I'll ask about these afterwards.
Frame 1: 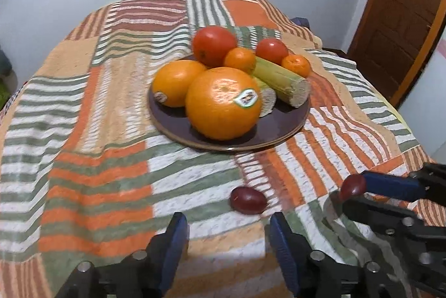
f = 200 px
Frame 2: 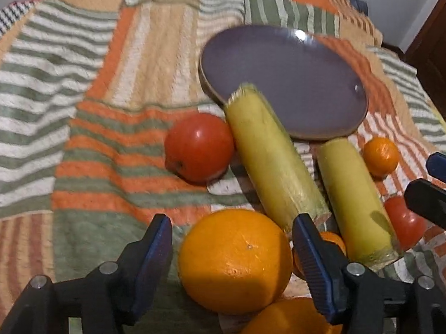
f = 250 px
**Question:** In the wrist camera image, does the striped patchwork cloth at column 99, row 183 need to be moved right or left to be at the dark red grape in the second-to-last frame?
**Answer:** Right.

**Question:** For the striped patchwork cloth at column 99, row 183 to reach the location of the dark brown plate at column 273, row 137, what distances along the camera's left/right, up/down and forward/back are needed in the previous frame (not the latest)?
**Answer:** Right: 16.5 centimeters; up: 4.4 centimeters; forward: 2.7 centimeters.

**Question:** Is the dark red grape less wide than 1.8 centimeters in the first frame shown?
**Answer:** No.

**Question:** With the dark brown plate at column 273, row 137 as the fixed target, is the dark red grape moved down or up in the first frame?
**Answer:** Up.

